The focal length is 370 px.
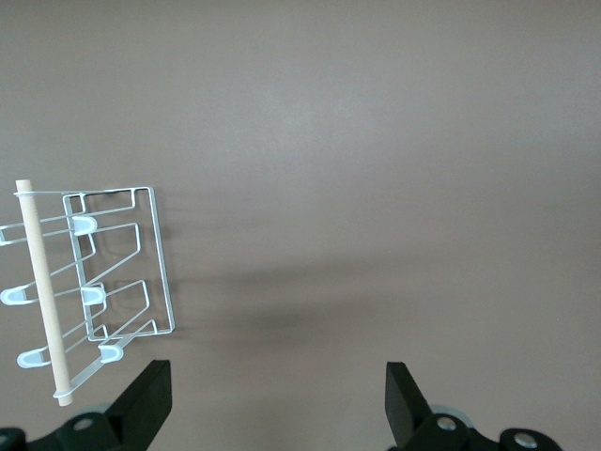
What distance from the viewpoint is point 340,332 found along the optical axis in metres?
0.574

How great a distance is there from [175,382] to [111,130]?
0.405 meters

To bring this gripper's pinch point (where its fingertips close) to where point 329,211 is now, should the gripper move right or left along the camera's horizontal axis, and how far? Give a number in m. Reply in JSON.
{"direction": "right", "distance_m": 0.049}

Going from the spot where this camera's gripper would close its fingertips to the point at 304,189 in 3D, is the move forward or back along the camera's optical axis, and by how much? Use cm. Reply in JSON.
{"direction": "forward", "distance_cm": 38.1}

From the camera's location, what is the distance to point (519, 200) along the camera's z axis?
0.549 meters

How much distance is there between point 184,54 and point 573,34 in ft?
1.829

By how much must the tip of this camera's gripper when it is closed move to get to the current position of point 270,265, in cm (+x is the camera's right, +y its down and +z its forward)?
(-4.0, -0.7, 39.6)

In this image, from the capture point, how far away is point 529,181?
0.545 meters

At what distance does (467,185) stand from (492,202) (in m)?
0.048

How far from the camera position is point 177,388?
1.922ft

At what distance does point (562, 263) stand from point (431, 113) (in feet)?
1.023

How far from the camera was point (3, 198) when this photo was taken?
1.786 ft

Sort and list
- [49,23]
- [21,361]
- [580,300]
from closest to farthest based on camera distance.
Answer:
[21,361], [49,23], [580,300]

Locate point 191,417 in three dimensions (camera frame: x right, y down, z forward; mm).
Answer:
(-184, 308, 592)

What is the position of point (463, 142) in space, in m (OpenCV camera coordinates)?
(0.237, -0.129, 0.537)

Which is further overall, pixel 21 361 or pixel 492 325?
pixel 492 325

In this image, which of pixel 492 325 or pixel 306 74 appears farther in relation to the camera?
pixel 492 325

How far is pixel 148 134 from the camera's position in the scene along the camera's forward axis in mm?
533

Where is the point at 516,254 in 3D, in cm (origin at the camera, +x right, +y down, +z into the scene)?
(32.9, 3.8, 56.0)

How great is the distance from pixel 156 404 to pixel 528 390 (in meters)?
0.650

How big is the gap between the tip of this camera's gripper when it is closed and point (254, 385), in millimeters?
467

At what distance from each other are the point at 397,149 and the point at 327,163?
106 millimetres

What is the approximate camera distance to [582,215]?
1.812ft

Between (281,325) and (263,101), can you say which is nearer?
(263,101)

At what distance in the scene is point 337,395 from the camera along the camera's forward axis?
588 mm

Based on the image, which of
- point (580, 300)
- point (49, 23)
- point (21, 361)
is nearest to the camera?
point (21, 361)

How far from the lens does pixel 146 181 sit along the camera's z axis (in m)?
0.542
